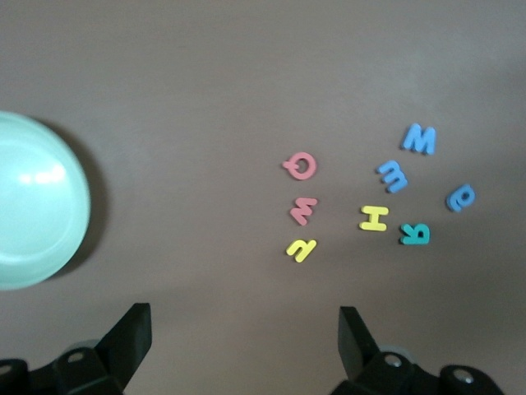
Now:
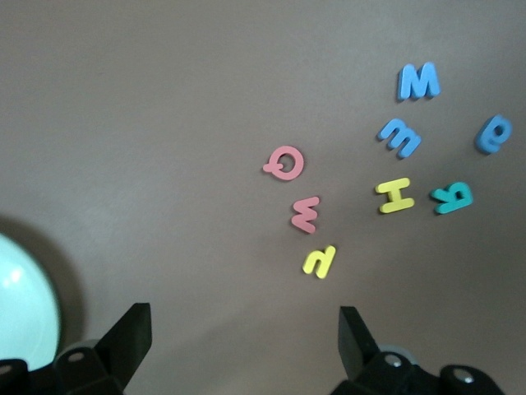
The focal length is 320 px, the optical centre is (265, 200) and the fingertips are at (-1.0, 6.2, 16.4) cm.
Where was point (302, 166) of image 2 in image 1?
[312, 172]
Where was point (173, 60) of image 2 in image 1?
[242, 56]
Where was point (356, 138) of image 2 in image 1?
[360, 165]
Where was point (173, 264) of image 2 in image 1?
[187, 214]
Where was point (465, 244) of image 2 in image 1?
[413, 273]
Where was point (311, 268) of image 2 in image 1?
[293, 252]
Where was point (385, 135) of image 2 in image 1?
[382, 170]
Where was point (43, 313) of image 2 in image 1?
[73, 215]
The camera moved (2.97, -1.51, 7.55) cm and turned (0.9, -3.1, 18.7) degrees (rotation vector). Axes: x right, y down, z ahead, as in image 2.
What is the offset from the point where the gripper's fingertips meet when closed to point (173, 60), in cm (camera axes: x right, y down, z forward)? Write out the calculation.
Match in image 1: (242, 56)
Lens distortion: small
Without the rotation = (242, 56) rotated by (-0.9, 3.1, -18.7) degrees = (216, 75)
Disparity in x = 216 - 173 = 43 px
Pixels from centre = 216 - 265 = -49 px
Depth = (focal length * move right - pixels from centre * move ahead) / disparity = (320 * 2.97 - (-49) * 7.55) / 43 = (950.4 - (-369.95)) / 43 = 1320.35 / 43 = 30.7 cm
Right of the camera: about -9.0 cm
Down from the camera: about -13.6 cm
Offset = (right, down, depth) - fingertips = (-9.0, -13.6, 30.7) - (-1.0, 6.2, 16.4) = (-8.0, -19.8, 14.3) cm
Would closing now pinch that exact spot? no
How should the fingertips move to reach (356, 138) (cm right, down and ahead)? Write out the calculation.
Match in image 1: (360, 165)
Lens distortion: small
Without the rotation = (360, 165) rotated by (-0.9, 3.1, -18.7) degrees = (363, 138)
Disparity in x = 363 - 356 = 7 px, too small to triangulate
Estimated depth: about 31.4 cm
Right of the camera = (x - centre x) * depth / focal length = (356 - 265) * 31.4 / 320 = 8.9 cm
Down from the camera = (y - centre y) * depth / focal length = (138 - 200) * 31.4 / 320 = -6.1 cm
Offset = (right, down, depth) - fingertips = (8.9, -6.1, 31.4) - (-1.0, 6.2, 16.4) = (9.9, -12.3, 15.0) cm
Would closing now pinch that exact spot? no
